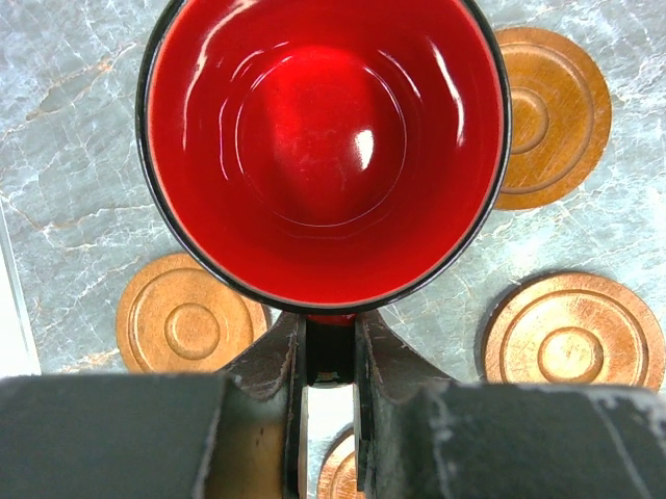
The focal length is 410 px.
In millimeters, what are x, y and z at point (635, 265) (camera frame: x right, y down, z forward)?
(189, 10, 257)

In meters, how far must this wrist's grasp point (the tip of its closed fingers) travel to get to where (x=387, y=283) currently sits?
0.043

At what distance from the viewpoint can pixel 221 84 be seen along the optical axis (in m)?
0.120

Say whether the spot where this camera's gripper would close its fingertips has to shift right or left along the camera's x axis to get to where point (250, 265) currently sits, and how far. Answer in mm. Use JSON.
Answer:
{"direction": "left", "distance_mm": 23}

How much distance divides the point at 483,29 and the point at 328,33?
4.8 cm

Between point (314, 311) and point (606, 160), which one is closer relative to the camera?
point (314, 311)

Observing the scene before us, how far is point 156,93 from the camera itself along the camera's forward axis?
0.323 feet

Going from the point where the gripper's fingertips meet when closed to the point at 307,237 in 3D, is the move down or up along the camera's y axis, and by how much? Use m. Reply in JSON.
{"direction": "up", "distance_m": 0.024}

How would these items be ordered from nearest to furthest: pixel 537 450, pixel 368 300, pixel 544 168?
pixel 537 450
pixel 368 300
pixel 544 168

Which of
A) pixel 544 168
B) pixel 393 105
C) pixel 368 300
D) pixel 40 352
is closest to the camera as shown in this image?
pixel 368 300

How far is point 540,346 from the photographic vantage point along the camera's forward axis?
26.1 centimetres

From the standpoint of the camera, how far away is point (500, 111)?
3.97 inches

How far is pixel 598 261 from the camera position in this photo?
25.9 centimetres

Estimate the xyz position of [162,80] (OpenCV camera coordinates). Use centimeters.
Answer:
(-4.3, -4.2, 10.0)

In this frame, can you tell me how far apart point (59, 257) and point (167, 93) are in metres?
0.255

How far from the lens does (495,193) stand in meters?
0.106

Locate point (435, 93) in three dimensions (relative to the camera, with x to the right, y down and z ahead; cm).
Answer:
(2.9, -4.7, 12.1)

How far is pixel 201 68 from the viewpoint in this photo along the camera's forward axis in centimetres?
11.0

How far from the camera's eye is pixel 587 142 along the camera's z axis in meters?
0.245

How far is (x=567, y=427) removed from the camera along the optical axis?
31 mm

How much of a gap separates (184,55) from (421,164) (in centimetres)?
7.6

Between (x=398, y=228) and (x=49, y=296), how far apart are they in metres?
0.290

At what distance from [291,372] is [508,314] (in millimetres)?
215

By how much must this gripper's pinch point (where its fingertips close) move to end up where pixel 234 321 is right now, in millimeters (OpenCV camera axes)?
(-69, 29, 127)

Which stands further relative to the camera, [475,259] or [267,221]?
[475,259]

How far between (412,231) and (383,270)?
1.8 centimetres

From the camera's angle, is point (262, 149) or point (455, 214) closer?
point (455, 214)
